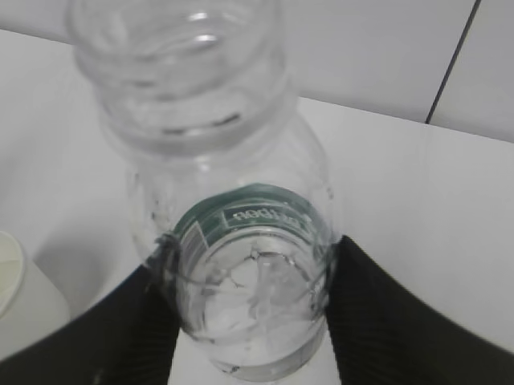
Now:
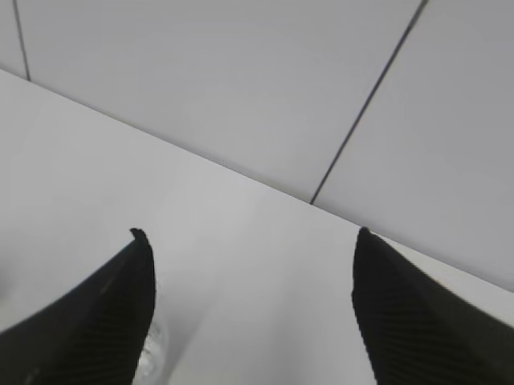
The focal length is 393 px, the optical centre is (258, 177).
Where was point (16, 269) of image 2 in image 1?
[119, 241]
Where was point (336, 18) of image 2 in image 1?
out of view
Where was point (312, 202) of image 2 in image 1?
[428, 120]
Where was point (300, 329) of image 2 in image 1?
[438, 271]
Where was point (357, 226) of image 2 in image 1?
[491, 140]
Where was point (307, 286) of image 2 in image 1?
[438, 221]
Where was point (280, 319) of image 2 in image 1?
[411, 263]
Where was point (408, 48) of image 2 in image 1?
out of view
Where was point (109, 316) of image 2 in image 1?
on the gripper
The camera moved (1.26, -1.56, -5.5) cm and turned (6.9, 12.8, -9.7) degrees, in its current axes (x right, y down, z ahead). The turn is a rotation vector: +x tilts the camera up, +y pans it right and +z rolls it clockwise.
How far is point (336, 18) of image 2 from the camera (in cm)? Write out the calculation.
Same point in image 1: out of view, so can't triangulate
Depth ≈ 33.0 cm
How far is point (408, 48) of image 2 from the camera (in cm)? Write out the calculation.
Same point in image 1: out of view, so can't triangulate
Depth ≈ 32.5 cm
